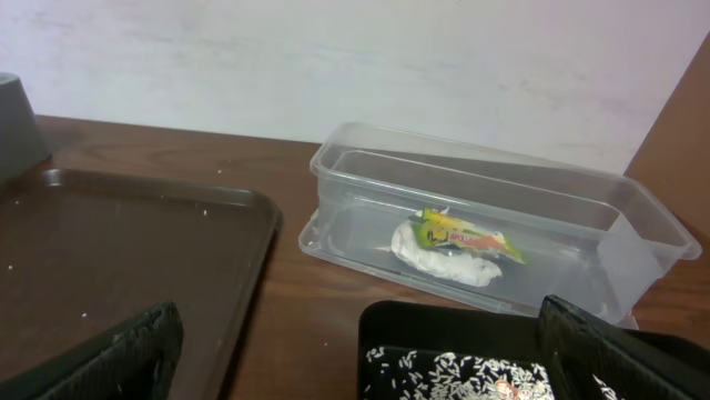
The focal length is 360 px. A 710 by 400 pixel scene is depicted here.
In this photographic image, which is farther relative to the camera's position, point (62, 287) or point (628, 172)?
point (628, 172)

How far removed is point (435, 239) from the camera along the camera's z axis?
353mm

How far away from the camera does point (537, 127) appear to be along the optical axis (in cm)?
59.6

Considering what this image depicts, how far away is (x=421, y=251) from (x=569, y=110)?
1.357 ft

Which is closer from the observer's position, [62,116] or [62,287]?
[62,287]

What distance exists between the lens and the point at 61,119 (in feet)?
1.899

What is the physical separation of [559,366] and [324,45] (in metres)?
0.533

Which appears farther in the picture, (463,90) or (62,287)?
(463,90)

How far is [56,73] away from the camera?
55.7cm

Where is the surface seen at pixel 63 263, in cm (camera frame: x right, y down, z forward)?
(-25.3, 5.8, 31.4)

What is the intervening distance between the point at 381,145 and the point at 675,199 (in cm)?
49.3

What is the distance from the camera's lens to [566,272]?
1.271 feet

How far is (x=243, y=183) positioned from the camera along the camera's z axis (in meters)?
0.477

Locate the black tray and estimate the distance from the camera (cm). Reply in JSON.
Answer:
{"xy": [453, 331], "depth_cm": 27.9}

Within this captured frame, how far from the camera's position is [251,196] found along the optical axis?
0.428 meters

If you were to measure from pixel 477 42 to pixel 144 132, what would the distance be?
535 millimetres

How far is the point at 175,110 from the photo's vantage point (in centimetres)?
58.8

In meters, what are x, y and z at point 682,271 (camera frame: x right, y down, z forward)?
(0.399, 0.088, 0.430)
